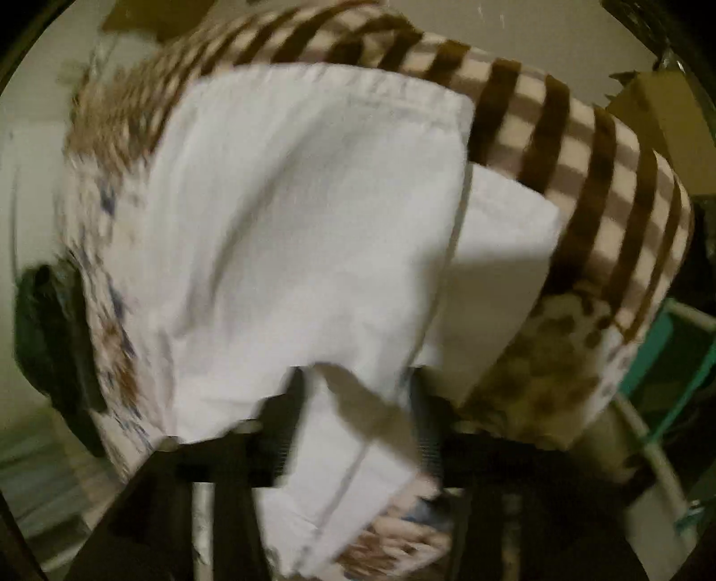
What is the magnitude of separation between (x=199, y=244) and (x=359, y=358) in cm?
11.7

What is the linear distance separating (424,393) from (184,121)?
22.2cm

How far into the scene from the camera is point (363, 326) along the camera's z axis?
0.392 feet

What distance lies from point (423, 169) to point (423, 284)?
0.150 feet

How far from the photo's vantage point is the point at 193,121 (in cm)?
12.8

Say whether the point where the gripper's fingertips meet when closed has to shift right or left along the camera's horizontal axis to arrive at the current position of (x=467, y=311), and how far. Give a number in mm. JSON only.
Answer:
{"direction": "right", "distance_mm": 44}

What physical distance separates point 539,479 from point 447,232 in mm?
90

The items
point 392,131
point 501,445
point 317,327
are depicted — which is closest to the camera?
point 501,445

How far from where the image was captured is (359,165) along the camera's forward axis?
0.330 ft

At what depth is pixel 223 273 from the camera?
14.3cm

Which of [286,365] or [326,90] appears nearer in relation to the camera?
[326,90]

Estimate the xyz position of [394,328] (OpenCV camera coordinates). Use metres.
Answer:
(0.016, 0.009, 0.114)

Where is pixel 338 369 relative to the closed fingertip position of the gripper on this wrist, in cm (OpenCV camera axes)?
(-1.0, -0.5, 0.3)

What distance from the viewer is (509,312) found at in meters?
0.098

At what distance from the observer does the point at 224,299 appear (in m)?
0.150

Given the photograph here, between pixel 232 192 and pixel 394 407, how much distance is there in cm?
14.0

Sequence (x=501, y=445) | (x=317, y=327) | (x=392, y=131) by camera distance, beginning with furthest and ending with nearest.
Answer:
(x=317, y=327), (x=392, y=131), (x=501, y=445)

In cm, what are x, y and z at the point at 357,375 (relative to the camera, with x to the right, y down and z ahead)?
(0.1, 3.3, 12.9)

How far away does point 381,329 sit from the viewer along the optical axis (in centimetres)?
11.7

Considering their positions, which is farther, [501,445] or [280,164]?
[280,164]

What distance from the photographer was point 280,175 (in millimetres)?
113

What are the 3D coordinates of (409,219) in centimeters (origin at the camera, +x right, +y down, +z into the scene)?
(2.1, -3.4, 10.1)

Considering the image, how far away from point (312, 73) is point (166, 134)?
0.129 metres

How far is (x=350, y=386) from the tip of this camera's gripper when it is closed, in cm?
0.7

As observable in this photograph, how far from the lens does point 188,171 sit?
14.0 centimetres
